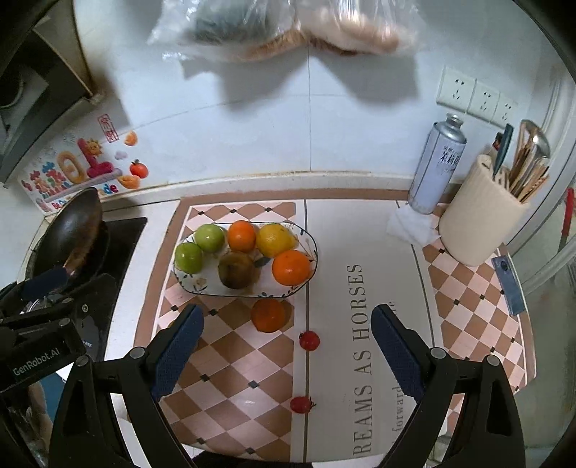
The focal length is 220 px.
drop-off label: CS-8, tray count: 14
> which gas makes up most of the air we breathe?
nitrogen
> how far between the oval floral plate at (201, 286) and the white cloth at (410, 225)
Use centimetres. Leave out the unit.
44.1
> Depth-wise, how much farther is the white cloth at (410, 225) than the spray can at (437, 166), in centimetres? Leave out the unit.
7.4
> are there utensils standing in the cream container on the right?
yes, several utensils are sticking out of it.
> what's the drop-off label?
CS-8
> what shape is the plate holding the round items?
oval
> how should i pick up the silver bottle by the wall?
grip it firmly around the middle of its body and keep it upright as you lift.
